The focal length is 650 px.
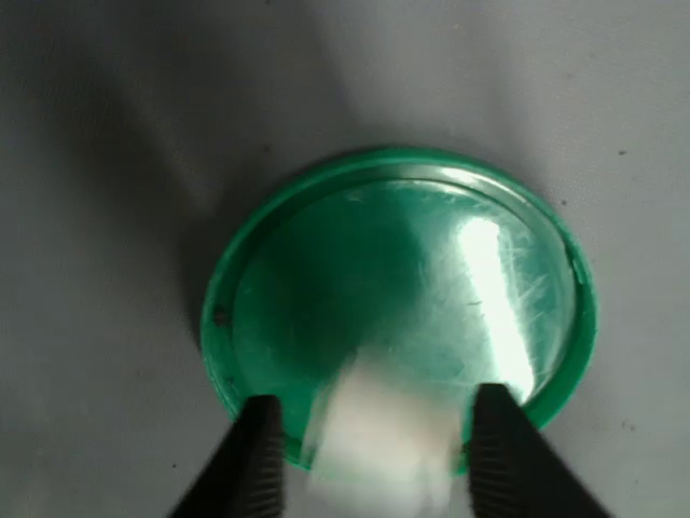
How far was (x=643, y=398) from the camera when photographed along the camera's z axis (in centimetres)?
16.5

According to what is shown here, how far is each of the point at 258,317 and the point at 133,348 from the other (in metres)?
0.031

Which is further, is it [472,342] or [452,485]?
[452,485]

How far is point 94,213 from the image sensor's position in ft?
0.440

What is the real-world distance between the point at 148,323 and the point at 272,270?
32mm

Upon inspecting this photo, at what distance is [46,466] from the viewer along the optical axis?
0.168 metres

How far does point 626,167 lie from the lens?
13.4 centimetres

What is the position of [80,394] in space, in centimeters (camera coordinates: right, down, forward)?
(-6.3, 3.2, 15.7)

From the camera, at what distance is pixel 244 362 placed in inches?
5.93

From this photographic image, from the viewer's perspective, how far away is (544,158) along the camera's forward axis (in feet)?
0.434

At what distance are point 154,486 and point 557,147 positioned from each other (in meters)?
0.130

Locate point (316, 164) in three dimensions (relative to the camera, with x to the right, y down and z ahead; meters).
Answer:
(-0.006, -0.019, 0.131)

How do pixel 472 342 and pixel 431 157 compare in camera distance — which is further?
pixel 472 342

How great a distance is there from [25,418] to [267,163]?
0.294 feet

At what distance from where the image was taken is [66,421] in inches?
6.34

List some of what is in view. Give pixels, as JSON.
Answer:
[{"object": "white terminal", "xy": [378, 440]}]

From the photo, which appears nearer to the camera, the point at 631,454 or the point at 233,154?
the point at 233,154

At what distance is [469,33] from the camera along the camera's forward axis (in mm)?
120
